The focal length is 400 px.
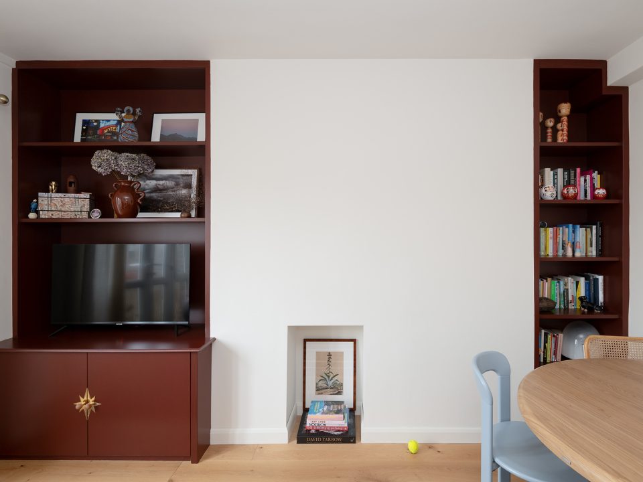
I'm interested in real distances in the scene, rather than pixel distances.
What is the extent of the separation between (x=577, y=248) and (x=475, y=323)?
2.96ft

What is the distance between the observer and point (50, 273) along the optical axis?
2.96 m

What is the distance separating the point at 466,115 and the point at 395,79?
0.51 meters

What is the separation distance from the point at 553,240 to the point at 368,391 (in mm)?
1618

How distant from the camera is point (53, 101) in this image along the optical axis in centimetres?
294

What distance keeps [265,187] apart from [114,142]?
3.44ft

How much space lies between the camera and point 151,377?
7.67 feet

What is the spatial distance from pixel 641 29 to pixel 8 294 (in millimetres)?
4121

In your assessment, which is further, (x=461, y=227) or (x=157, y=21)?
(x=461, y=227)

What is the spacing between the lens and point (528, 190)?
8.25 ft

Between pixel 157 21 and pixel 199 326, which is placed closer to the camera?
pixel 157 21

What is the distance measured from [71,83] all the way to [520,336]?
355cm

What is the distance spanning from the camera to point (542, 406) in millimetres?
1327

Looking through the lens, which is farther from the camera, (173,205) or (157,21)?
(173,205)

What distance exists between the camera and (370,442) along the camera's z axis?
8.36 feet

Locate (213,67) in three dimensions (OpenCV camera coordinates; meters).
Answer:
(-0.70, -1.13, 2.59)

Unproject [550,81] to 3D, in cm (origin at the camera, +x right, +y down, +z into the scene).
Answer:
(161, -112, 271)

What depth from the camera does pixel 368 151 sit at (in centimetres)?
256

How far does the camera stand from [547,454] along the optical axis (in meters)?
1.48

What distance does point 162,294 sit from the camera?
2.63 m

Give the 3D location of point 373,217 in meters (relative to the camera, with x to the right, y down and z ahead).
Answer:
(0.34, -0.15, 2.56)
